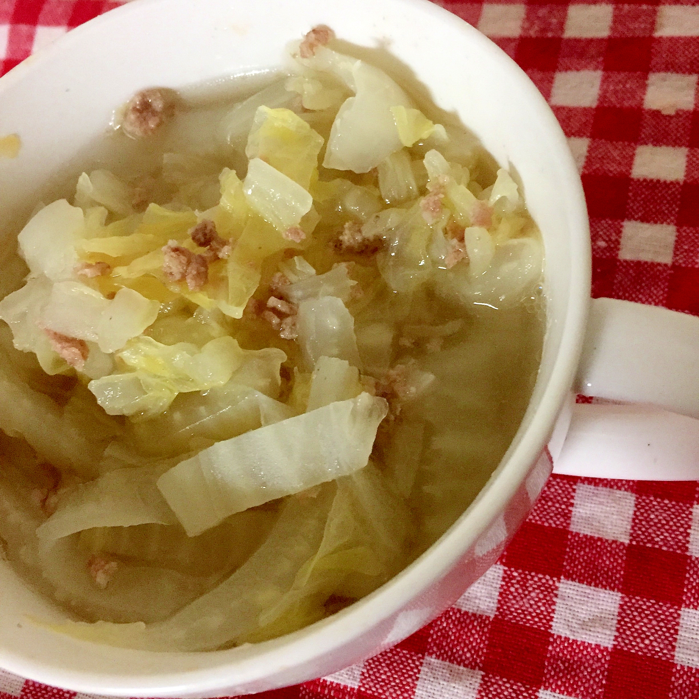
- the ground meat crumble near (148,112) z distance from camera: 0.246 m
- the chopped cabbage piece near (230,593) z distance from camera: 0.191 m
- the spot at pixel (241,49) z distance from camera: 0.242 m
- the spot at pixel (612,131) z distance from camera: 0.277 m
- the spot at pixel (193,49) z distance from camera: 0.240 m
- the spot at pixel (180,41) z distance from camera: 0.237 m
